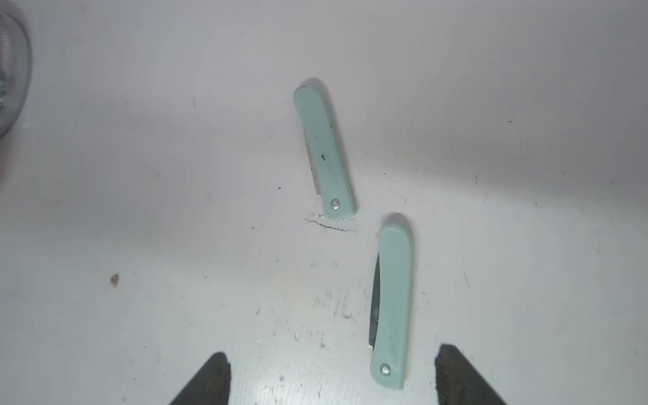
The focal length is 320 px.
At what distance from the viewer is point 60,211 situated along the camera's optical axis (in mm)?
280

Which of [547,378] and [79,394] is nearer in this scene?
[547,378]

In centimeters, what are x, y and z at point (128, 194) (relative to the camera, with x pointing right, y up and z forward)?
(-17.3, 0.6, 26.5)

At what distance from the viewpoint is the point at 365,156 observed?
224mm

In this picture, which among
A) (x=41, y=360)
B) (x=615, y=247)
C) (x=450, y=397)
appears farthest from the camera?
(x=41, y=360)

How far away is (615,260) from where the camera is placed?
192mm

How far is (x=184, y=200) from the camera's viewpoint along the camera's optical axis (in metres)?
0.252

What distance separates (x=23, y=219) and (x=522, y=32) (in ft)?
1.473

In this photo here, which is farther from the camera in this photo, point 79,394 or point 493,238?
point 79,394

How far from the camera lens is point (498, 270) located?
0.668ft

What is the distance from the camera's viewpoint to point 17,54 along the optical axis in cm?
30.5

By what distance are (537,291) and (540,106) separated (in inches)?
4.12

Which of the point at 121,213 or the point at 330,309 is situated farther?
the point at 121,213

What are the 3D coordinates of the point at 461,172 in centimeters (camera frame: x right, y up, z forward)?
(8.8, 1.8, 21.1)

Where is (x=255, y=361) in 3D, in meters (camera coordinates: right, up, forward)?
(-0.051, -0.107, 0.232)

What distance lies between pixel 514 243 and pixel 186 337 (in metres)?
0.239

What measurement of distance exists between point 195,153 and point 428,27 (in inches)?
7.80

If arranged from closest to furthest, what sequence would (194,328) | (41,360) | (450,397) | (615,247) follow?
(450,397) < (615,247) < (194,328) < (41,360)

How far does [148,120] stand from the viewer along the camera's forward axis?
26.5 centimetres

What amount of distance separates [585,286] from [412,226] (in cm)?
9.7

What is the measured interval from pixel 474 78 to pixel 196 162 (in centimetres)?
21.4

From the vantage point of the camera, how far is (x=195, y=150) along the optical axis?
9.95 inches

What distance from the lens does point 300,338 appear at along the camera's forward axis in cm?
22.6
